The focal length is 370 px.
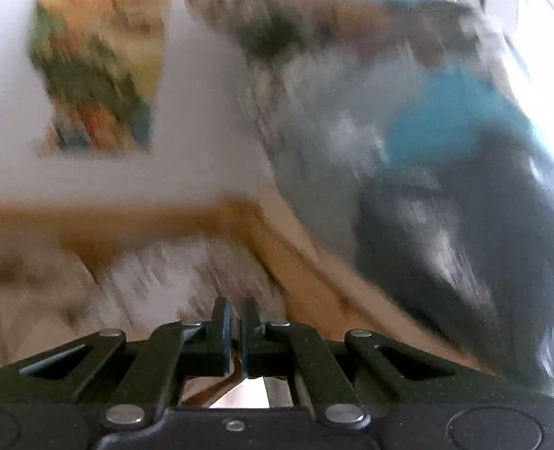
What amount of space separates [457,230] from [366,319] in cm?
20.6

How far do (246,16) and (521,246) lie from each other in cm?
43.5

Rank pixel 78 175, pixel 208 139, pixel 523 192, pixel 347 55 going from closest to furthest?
pixel 523 192, pixel 347 55, pixel 78 175, pixel 208 139

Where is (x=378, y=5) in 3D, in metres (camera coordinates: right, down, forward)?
(0.141, -0.285, 0.417)

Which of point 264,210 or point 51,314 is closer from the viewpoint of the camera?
point 51,314

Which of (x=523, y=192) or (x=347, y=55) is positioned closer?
(x=523, y=192)

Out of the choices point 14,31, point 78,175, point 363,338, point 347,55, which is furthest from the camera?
point 78,175

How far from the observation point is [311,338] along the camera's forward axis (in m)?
0.092

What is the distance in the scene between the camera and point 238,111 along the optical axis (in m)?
0.757

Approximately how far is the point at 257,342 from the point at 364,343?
29mm

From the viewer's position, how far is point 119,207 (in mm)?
670

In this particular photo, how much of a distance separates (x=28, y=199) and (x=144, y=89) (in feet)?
1.051

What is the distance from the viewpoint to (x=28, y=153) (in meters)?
0.594

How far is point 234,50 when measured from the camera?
2.295 feet

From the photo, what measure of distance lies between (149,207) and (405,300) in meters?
0.519

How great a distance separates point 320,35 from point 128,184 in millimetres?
480

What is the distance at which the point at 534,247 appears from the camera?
27.1cm

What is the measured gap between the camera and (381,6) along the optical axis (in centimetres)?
41.6

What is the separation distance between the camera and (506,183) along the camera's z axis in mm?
294

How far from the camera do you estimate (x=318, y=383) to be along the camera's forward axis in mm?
69

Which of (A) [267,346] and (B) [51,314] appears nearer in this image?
(A) [267,346]

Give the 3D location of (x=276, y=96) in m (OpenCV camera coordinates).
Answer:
(0.002, -0.169, 0.472)

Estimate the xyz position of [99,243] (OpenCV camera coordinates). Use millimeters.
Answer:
(-341, 37, 664)
